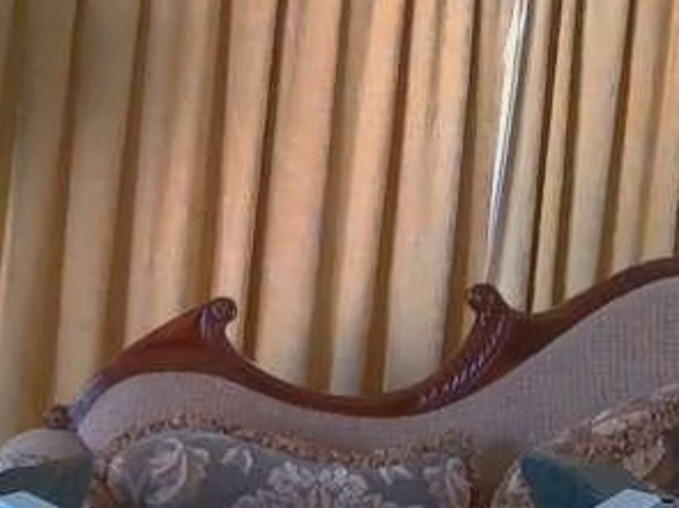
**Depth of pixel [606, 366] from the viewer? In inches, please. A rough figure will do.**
76 inches.

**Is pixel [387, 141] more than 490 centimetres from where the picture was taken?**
No.

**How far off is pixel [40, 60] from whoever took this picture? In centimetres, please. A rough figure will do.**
237 centimetres.

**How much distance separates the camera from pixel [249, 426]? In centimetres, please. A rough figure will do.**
179 centimetres.

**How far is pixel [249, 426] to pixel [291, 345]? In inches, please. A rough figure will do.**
27 inches.

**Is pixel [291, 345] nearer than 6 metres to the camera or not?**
Yes.

